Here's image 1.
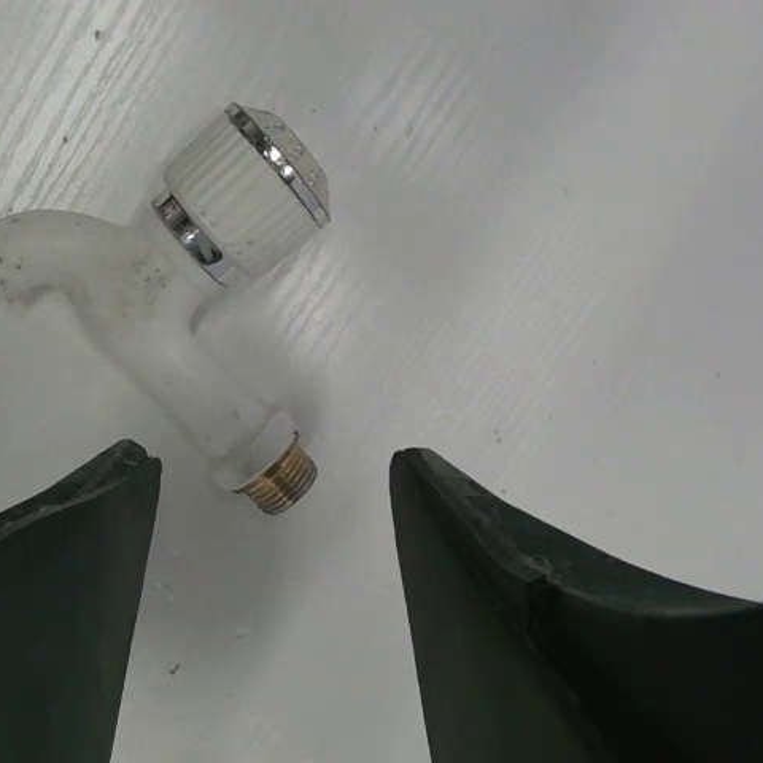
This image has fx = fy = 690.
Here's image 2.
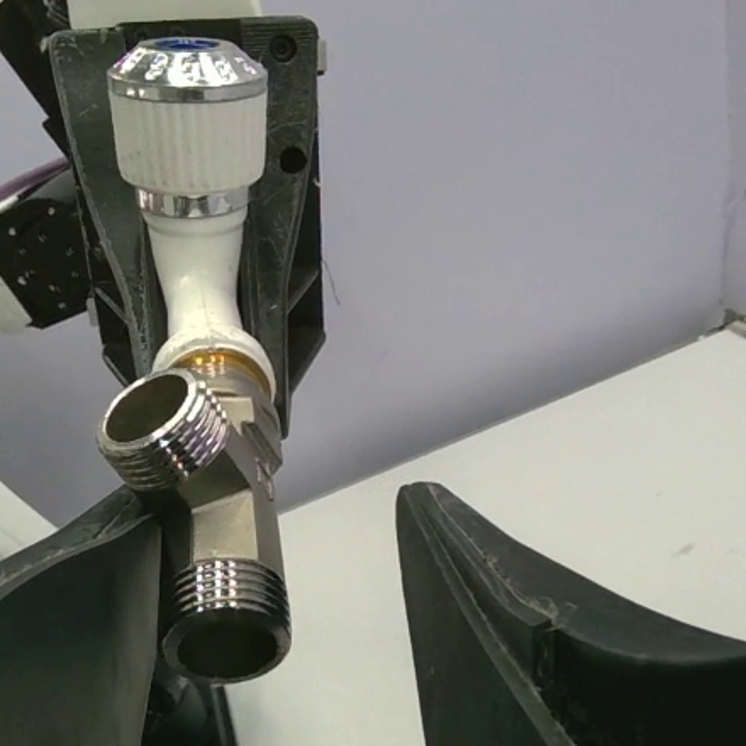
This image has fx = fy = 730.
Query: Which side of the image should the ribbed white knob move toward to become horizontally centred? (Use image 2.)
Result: Right.
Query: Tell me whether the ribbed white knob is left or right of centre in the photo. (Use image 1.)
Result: Left.
